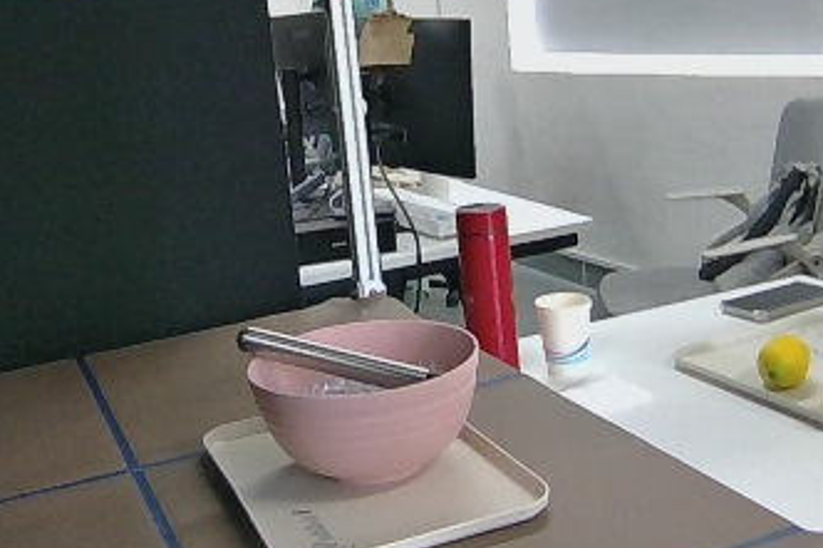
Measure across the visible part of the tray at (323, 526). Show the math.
Physical size ≈ 25.1 cm
Edges: (240, 497), (547, 504)
Size in the image = √((547 − 240)² + (504 − 497)²) = 307 px
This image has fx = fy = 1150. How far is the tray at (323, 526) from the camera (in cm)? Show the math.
Distance = focal length × physical size / size in the image = 1150 × 25.1 / 307 = 94.0 cm
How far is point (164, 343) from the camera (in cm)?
141.6
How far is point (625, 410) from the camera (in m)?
1.303
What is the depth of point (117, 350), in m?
1.416
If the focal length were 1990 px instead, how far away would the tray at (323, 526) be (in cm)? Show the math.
Distance = focal length × physical size / size in the image = 1990 × 25.1 / 307 = 162.7 cm
